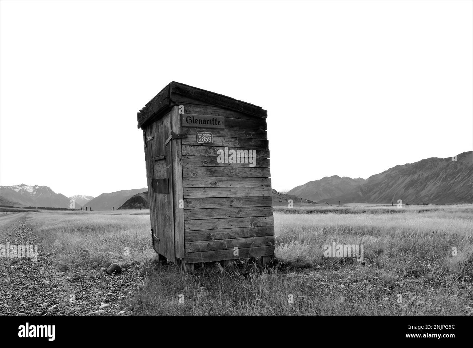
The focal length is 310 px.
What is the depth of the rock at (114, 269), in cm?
698.4
